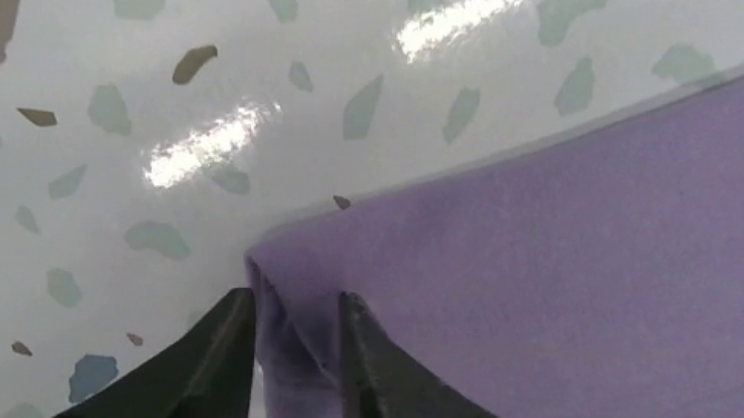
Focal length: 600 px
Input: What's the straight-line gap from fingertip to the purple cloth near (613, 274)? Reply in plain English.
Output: The separation between the fingertips and the purple cloth measures 0.087 m.
